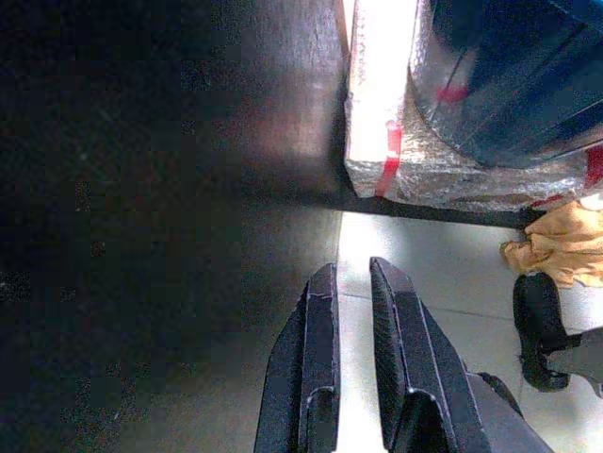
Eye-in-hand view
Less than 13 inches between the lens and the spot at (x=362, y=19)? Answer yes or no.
No
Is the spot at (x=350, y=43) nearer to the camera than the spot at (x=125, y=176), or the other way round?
spot at (x=125, y=176)
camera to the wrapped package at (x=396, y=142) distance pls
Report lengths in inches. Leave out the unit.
17.6
